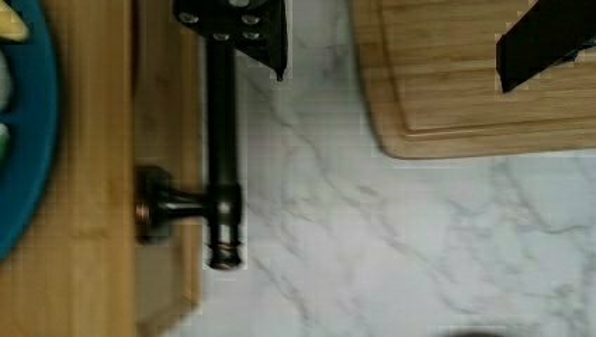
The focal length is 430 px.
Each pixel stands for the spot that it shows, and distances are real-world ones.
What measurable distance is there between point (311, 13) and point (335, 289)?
243mm

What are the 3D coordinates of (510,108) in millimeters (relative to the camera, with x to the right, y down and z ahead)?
(167, -45, 351)

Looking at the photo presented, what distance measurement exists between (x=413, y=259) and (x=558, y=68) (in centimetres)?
19.3

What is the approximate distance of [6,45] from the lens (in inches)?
10.06

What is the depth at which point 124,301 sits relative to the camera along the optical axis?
0.816ft

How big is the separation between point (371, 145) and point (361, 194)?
0.043 metres

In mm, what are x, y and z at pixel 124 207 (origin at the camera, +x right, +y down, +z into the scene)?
(-105, 25, 253)

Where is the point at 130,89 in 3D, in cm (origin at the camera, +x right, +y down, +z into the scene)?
(-10.4, -4.5, 25.9)

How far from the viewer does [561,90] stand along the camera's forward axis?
0.348 meters

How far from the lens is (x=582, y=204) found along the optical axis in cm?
35.8

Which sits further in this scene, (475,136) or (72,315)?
(475,136)

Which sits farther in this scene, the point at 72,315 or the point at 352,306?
the point at 352,306

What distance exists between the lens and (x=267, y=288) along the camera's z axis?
0.372 metres

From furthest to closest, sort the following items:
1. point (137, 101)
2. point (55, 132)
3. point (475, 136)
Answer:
point (475, 136)
point (137, 101)
point (55, 132)

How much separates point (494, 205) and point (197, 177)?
25.3 cm

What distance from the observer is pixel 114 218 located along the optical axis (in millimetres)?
253

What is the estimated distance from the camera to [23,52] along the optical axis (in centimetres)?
25.1

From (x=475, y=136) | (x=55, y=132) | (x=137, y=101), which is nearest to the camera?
(x=55, y=132)

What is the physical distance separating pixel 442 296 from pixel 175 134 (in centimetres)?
25.5

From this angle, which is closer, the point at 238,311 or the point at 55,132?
the point at 55,132

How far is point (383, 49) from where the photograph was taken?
0.363 metres

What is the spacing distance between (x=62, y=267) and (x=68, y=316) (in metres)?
0.028

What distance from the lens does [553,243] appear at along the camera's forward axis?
1.173ft
